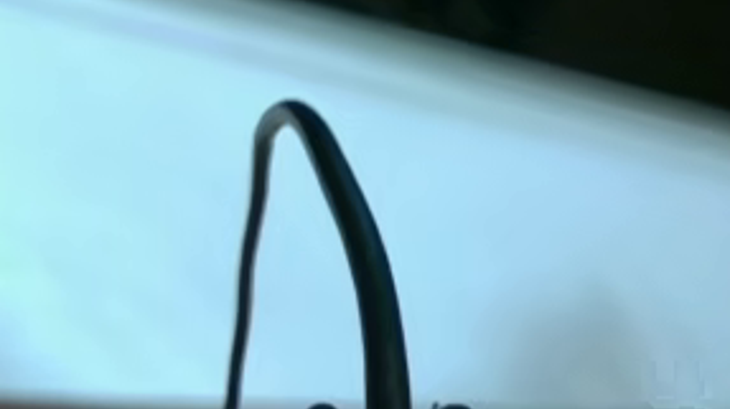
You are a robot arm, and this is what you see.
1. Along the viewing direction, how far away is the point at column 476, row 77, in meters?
It's roughly 0.634 m from the lens.
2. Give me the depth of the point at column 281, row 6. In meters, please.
Depth: 0.584 m.
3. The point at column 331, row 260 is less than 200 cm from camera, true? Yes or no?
yes
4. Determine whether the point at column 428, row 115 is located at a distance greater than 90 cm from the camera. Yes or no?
no
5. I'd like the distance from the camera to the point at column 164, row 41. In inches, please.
I'd say 21.3 in.
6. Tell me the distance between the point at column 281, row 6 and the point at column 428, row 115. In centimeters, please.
13.9 cm
